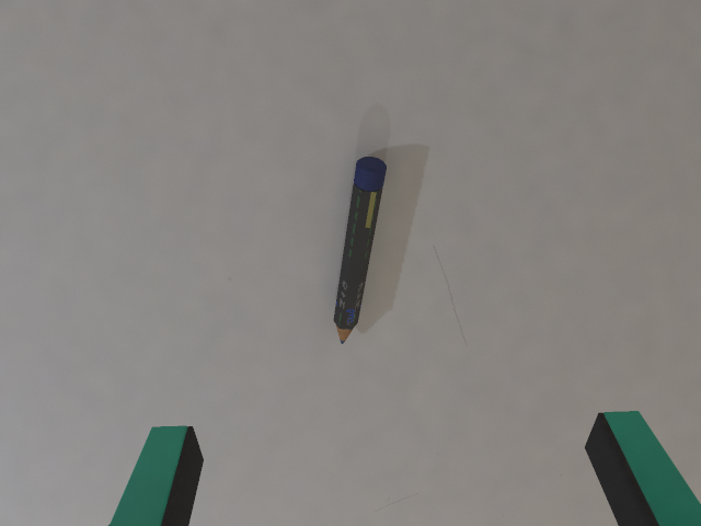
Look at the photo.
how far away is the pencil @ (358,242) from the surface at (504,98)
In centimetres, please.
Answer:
They're about 7.1 centimetres apart.
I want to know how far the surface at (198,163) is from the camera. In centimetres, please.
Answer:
The depth is 18.5 centimetres.
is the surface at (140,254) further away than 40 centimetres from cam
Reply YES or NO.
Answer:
NO
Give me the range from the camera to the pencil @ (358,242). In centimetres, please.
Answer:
19.5 centimetres, roughly.
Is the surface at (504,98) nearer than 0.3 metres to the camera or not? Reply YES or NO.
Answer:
YES
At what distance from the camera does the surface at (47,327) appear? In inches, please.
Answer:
Approximately 9.1 inches.
